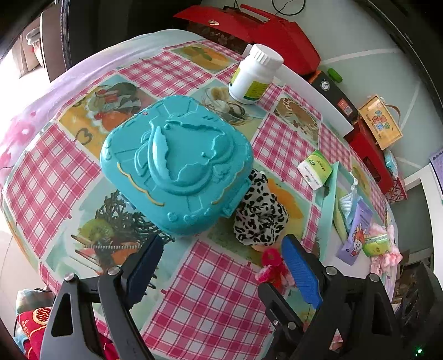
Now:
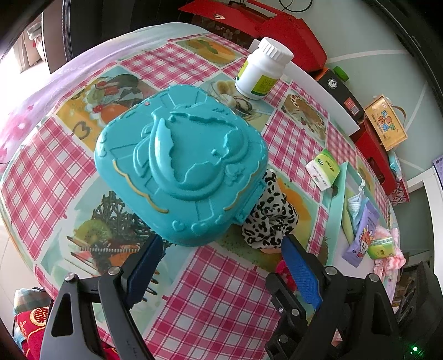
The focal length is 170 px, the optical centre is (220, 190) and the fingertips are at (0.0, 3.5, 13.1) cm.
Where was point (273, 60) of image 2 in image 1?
[263, 66]
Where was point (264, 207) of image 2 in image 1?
[253, 206]
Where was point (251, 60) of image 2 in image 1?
[243, 67]
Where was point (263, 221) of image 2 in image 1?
[252, 218]
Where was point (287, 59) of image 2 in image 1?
[277, 64]
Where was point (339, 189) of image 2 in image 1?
[330, 188]
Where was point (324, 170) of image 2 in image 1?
[316, 170]
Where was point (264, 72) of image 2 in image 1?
[255, 78]
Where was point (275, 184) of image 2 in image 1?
[264, 184]
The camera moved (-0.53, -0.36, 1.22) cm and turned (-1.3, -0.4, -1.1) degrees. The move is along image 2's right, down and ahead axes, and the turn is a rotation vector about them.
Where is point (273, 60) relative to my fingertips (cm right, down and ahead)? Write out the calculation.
Match in image 1: (263, 66)
Lens distortion: too large to triangulate
Depth ≈ 17.1 cm
Right of the camera ≈ 7.0 cm
Down from the camera ≈ -17.4 cm
From the fingertips = (right, down, depth) - fingertips = (7.0, -17.4, 17.1) - (0.0, 3.5, 13.1) = (7.0, -20.9, 4.0) cm
Would the fingertips close on that exact spot? no
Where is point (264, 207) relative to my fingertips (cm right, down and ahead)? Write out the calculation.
Match in image 1: (253, 206)
Lens distortion: small
Without the rotation = (253, 206) rotated by (1.3, 0.4, 1.1) degrees = (254, 203)
Disparity in x = 254 - 264 = -10 px
Pixels from centre = 254 - 220 = 34 px
Depth = (focal length × move right - pixels from centre × move ahead) / disparity = (170 × (-0.53) - 34 × 1.22) / (-10) = (-90.1 - 41.48) / (-10) = -131.58 / (-10) = 13.2 cm
Right of the camera = (x - centre x) × depth / focal length = (264 - 220) × 13.2 / 170 = 3.4 cm
Down from the camera = (y - centre y) × depth / focal length = (207 - 190) × 13.2 / 170 = 1.3 cm
From the fingertips = (right, down, depth) - fingertips = (3.4, 1.3, 13.2) - (0.0, 3.5, 13.1) = (3.4, -2.2, 0.1) cm
Would the fingertips close on that exact spot? no
